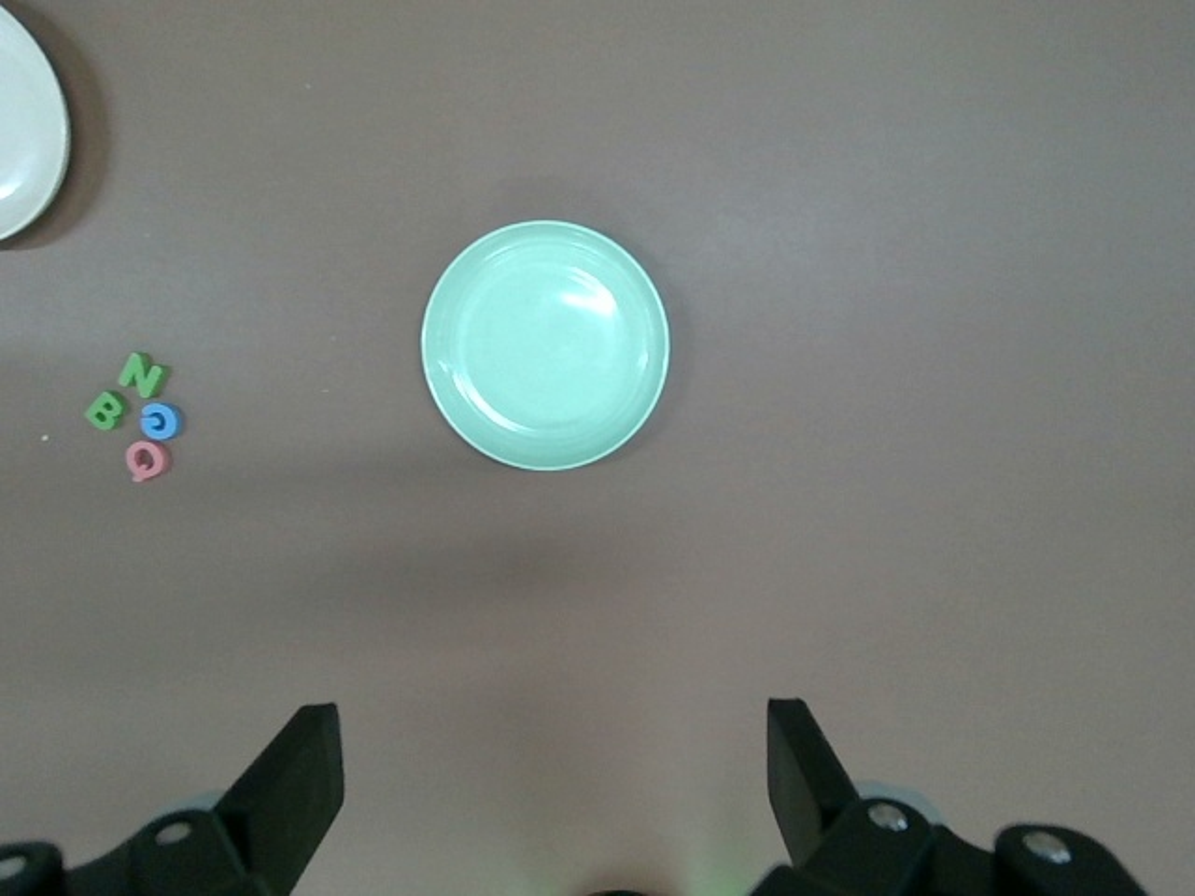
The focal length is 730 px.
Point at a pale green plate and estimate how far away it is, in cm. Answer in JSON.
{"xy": [546, 325], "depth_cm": 59.7}
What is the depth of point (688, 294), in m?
0.592
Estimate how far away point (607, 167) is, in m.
0.578
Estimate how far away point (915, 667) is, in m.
0.637
